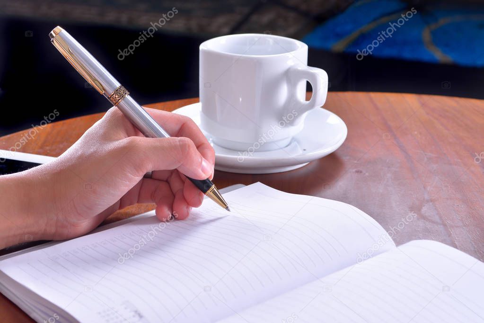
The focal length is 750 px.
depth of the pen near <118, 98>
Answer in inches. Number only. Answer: 17.1
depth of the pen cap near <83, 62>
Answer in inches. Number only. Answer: 16.9
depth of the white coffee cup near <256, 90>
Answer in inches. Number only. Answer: 19.3
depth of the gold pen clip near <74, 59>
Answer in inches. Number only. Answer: 16.9
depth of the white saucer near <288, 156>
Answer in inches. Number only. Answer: 19.0
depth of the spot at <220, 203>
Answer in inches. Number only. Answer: 16.9
